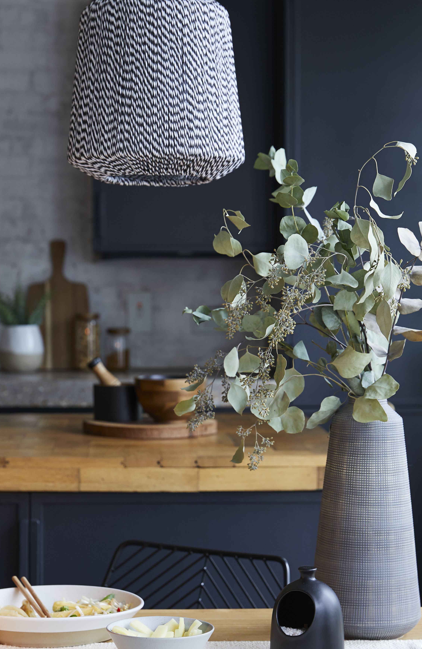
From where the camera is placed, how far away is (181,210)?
174 inches

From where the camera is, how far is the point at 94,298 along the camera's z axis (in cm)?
489

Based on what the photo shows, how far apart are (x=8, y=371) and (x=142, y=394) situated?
178 cm

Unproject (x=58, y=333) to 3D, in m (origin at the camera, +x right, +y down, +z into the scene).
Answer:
(-0.71, 0.04, 4.81)

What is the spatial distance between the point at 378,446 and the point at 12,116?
3.61 metres

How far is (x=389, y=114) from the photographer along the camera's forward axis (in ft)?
13.8

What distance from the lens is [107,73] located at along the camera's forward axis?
6.32ft

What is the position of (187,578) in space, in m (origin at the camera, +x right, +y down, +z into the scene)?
(-0.06, 0.66, 2.74)

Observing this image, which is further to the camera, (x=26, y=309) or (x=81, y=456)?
(x=26, y=309)

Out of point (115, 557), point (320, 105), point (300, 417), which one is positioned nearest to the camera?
point (300, 417)

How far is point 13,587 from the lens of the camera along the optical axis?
1.94 meters

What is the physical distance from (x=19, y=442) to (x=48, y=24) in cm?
272

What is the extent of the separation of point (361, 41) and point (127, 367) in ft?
5.70

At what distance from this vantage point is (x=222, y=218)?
4.36 meters

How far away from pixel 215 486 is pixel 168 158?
924 millimetres

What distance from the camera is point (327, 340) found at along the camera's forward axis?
176cm

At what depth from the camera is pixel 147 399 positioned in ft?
9.60

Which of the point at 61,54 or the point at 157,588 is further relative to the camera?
the point at 61,54

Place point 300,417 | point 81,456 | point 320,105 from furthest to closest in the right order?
point 320,105 > point 81,456 > point 300,417

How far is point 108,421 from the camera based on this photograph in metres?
2.98

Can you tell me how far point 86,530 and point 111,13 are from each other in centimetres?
127

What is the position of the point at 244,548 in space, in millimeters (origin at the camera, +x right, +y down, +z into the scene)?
(83, 560, 2620)

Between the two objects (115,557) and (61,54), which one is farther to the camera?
(61,54)
